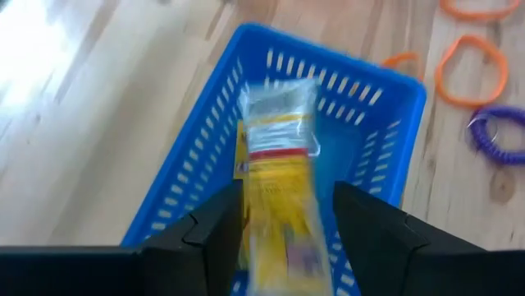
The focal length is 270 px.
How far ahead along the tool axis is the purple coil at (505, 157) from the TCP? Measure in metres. 0.07 metres along the approach axis.
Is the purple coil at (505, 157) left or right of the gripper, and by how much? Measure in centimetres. I'd say 16 centimetres right.
